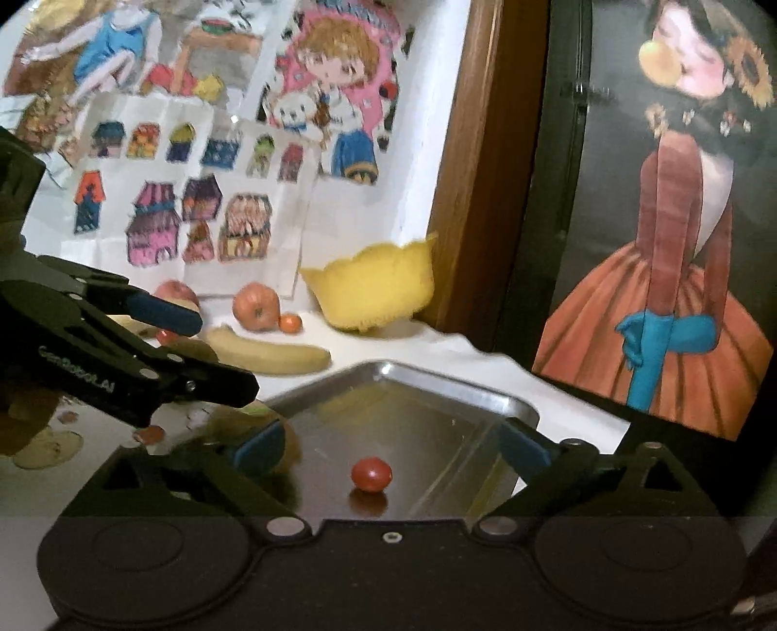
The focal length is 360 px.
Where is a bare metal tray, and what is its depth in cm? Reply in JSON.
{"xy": [432, 425], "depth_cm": 32.2}
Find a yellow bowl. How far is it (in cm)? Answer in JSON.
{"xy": [387, 283], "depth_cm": 47.0}
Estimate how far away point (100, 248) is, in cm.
34.2
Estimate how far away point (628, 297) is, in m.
0.660
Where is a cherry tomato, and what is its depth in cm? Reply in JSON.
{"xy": [370, 474], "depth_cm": 21.5}
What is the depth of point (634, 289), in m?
0.649
